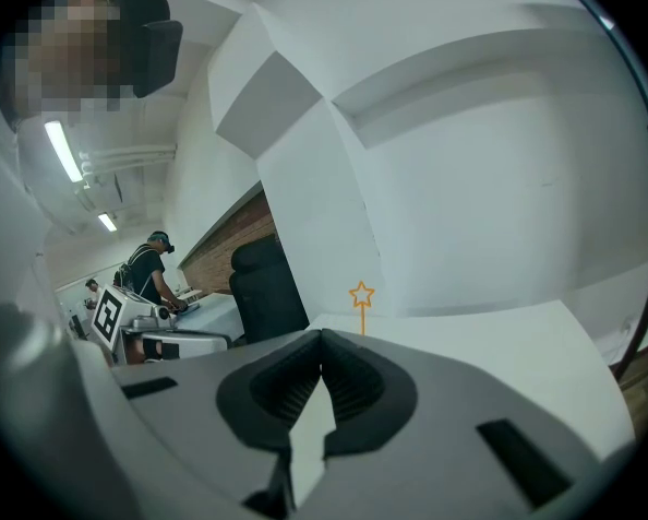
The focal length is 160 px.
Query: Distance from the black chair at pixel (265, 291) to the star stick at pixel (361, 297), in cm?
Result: approx 57.8 centimetres
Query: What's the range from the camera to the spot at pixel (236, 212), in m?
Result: Somewhere near 1.141 metres.
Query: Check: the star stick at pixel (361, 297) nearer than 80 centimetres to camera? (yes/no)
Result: yes
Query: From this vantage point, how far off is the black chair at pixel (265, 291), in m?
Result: Close to 0.893 metres.
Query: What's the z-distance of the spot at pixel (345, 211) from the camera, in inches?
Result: That's 18.5 inches.
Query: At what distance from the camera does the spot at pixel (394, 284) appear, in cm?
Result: I'd say 51.4 centimetres.
